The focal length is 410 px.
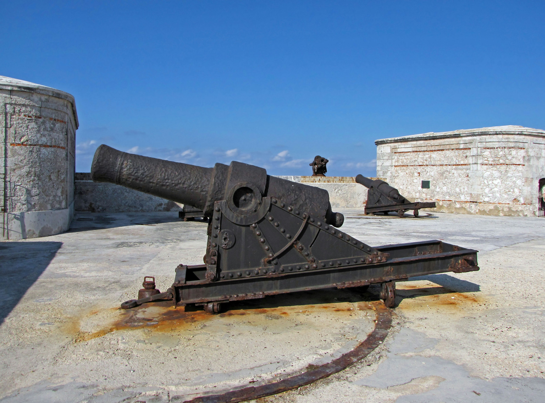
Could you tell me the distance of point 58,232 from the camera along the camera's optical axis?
8.30 meters

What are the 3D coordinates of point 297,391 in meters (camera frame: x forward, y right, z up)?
(2.34, 0.15, -1.08)

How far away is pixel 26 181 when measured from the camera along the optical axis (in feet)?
25.5

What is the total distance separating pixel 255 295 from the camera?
11.3 ft

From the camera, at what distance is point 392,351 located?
289cm

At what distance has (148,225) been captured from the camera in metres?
10.1

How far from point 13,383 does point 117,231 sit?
6747 millimetres

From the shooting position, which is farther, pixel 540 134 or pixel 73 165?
pixel 540 134

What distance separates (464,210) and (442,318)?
1347cm

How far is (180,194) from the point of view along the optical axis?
363 centimetres

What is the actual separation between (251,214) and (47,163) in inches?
250

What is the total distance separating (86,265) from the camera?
548 centimetres

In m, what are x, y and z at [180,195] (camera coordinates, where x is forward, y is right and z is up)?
(3.64, -0.82, 0.05)

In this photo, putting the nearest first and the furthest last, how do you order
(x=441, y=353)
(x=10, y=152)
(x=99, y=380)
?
(x=99, y=380), (x=441, y=353), (x=10, y=152)

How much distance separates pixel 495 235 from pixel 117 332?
8.56 m

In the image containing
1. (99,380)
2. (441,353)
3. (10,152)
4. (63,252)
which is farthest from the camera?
(10,152)

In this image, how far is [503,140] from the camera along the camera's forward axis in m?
15.0

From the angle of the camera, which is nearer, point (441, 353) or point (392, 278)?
point (441, 353)

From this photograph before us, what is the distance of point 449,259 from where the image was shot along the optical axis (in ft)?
13.1

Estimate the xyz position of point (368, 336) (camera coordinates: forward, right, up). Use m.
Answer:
(3.13, 0.73, -1.03)

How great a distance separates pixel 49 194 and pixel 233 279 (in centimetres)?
630

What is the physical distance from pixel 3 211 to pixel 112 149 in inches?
211
